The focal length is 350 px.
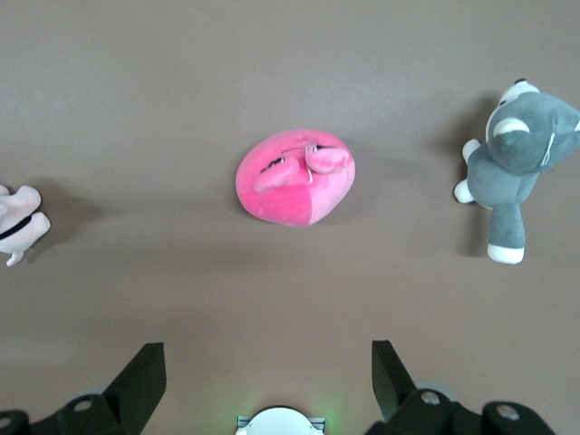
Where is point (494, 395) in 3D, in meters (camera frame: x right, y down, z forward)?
(0.419, 0.367, 0.720)

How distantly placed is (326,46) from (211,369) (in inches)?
25.36

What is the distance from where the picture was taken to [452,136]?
24.12 inches

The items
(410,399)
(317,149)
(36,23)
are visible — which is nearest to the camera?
(410,399)

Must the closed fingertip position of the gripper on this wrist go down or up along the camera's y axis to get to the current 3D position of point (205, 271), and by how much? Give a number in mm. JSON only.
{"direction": "down", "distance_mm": 40}

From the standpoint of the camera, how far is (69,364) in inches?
27.70

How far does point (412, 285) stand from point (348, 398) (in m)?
0.273

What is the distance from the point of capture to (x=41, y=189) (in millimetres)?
629

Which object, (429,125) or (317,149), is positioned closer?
(317,149)

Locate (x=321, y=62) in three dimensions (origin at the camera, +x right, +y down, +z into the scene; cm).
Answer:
(4.9, -26.2, 58.8)

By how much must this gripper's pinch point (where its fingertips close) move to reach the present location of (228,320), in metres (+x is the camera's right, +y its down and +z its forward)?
(-0.113, 0.139, 0.521)

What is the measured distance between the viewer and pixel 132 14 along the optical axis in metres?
0.571

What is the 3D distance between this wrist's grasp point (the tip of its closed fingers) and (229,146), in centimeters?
49.9

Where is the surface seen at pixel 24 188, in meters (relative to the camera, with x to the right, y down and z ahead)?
(-0.470, -0.054, 0.609)

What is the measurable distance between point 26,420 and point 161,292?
60.3cm

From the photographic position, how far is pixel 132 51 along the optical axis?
0.583 meters

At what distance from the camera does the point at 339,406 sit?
725 mm

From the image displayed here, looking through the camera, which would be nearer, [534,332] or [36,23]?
[36,23]

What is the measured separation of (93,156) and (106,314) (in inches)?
12.04

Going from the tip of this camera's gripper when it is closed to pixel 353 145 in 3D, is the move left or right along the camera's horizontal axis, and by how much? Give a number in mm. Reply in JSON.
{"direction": "right", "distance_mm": 119}

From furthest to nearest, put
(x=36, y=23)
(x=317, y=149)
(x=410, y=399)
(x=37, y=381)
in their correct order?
1. (x=37, y=381)
2. (x=36, y=23)
3. (x=317, y=149)
4. (x=410, y=399)

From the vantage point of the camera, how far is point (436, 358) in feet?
2.304

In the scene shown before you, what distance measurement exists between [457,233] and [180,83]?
1.841 ft

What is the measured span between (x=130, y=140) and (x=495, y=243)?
642 millimetres

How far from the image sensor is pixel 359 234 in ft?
2.131

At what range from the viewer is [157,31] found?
1.893 feet

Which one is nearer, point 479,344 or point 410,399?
point 410,399
